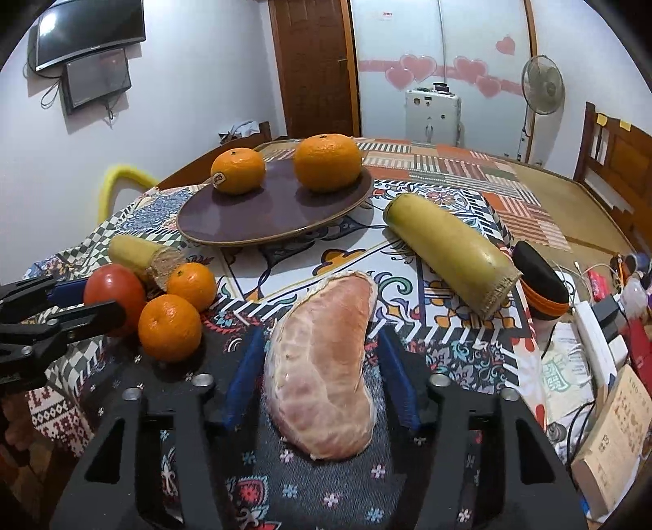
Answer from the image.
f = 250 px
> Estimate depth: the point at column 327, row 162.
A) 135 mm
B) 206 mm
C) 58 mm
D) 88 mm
B
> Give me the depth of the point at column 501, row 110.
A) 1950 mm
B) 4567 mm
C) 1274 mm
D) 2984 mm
C
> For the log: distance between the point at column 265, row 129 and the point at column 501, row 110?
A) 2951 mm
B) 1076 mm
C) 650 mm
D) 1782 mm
D
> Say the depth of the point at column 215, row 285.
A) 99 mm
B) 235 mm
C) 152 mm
C
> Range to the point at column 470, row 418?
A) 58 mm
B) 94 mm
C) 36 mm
A
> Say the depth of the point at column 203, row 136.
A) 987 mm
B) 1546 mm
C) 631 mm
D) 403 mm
B
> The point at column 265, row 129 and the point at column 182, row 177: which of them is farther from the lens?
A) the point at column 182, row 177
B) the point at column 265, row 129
B
